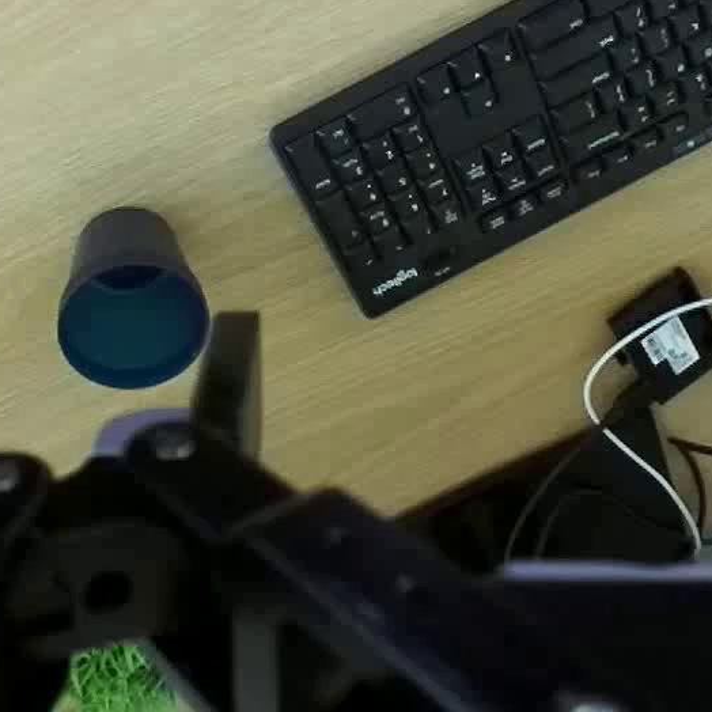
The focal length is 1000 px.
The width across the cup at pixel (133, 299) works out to 0.07 metres.
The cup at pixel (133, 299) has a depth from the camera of 0.52 metres.
